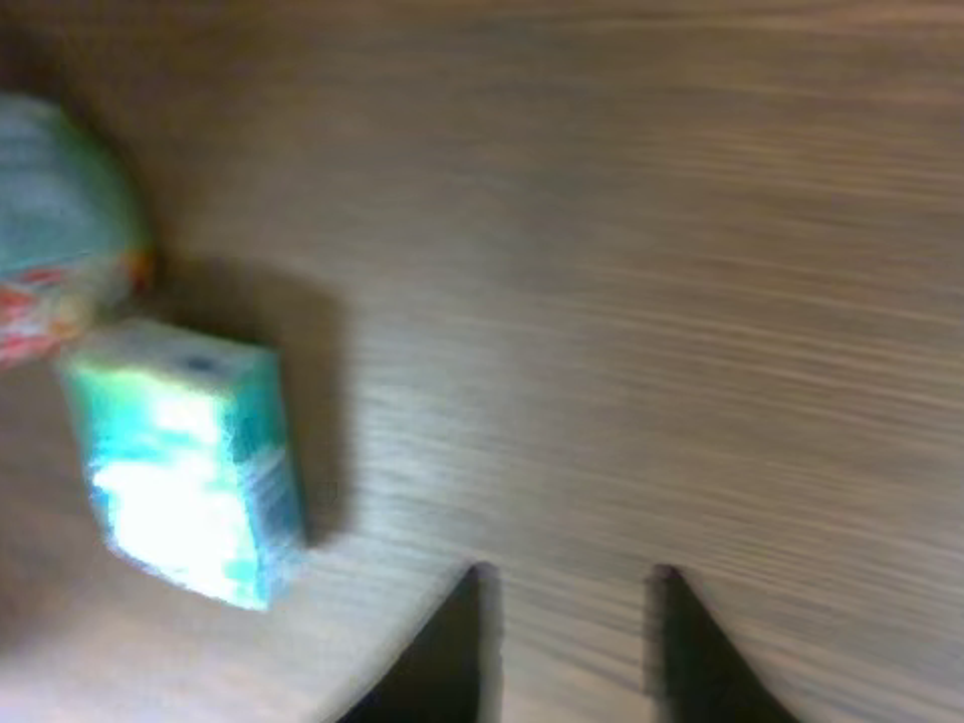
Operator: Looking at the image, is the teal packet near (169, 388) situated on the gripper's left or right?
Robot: Left
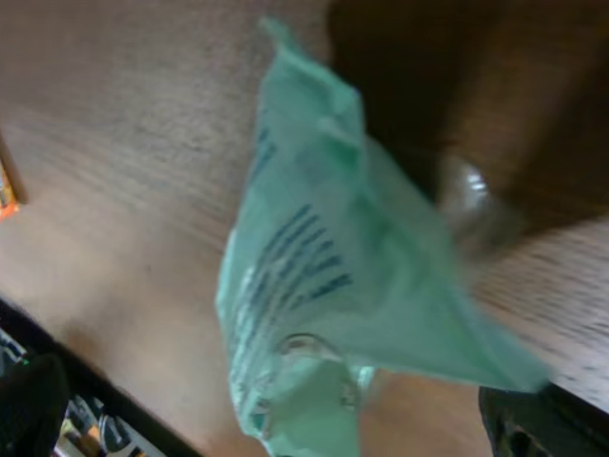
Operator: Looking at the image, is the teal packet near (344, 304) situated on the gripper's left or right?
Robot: Right
